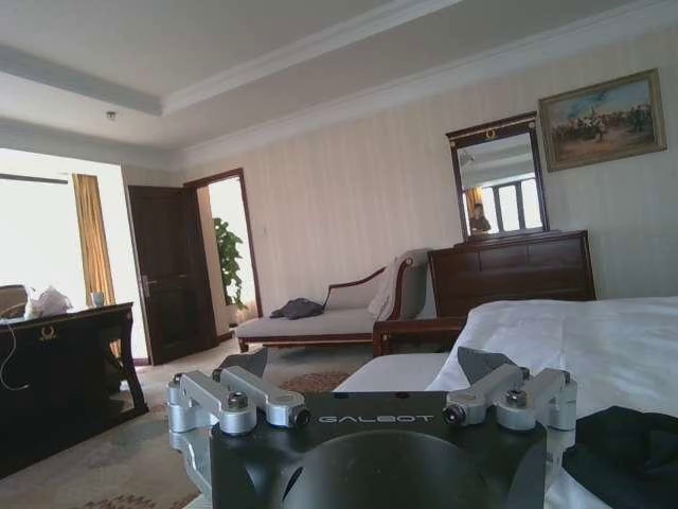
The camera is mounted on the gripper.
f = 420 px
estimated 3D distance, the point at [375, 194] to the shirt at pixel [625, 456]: 3.68 m.
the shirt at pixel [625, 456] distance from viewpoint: 0.51 m.
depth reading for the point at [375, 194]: 4.08 m.
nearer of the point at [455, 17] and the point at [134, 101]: The point at [455, 17].
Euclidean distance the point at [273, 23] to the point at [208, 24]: 0.44 m.
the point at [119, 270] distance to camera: 4.62 m.
